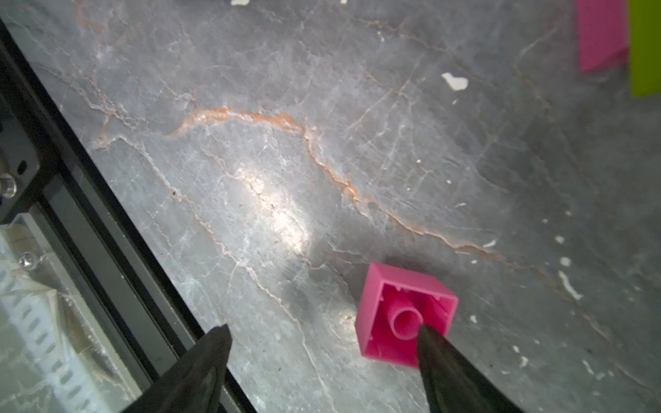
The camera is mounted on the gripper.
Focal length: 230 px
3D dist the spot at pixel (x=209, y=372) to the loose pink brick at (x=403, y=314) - 3.0 in
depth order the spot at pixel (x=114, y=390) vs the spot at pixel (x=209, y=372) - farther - the spot at pixel (x=114, y=390)
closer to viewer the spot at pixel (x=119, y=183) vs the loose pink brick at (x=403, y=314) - the loose pink brick at (x=403, y=314)
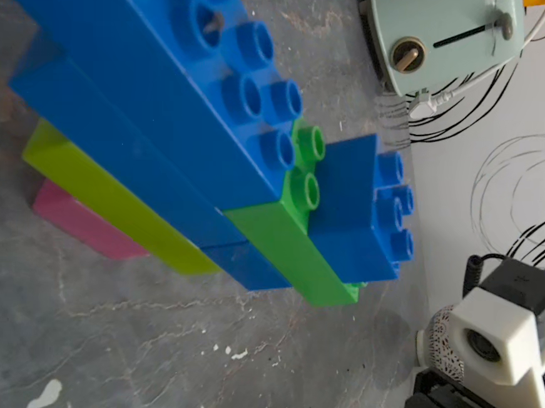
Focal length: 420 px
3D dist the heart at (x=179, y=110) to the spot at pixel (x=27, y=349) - 3.3 in
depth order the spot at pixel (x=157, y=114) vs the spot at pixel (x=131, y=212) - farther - the spot at pixel (x=131, y=212)
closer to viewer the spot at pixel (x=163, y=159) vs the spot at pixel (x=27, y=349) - the spot at pixel (x=163, y=159)
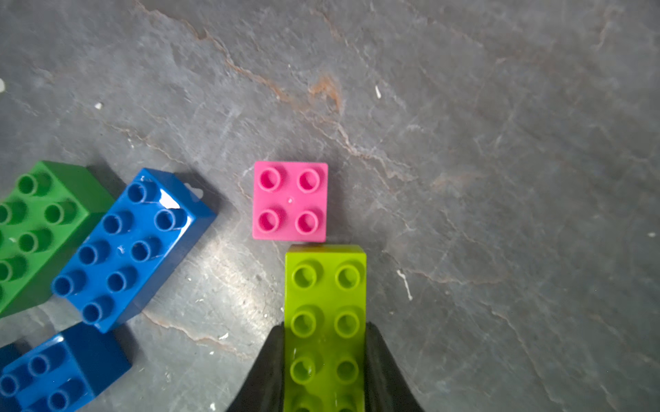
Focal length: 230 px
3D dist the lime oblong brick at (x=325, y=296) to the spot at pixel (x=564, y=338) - 5.0 in
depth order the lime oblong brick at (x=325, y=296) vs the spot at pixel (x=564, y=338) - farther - the spot at pixel (x=564, y=338)
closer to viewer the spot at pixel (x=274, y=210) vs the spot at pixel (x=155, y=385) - the spot at pixel (x=274, y=210)
